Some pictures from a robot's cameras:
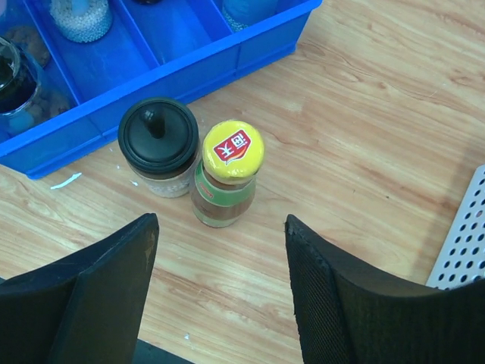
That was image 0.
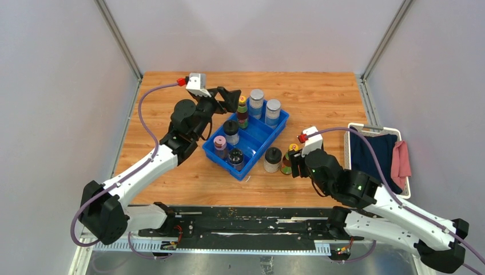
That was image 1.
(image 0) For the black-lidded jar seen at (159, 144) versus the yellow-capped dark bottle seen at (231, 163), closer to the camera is the yellow-capped dark bottle.
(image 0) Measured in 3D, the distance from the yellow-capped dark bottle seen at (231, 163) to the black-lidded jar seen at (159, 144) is 3.9 inches.
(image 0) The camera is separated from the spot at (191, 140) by 9.9 inches.
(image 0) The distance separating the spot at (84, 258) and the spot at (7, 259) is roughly 11.7 inches.
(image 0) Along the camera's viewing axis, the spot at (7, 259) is 12.4 inches out.
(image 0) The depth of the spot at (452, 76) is 16.5 inches.
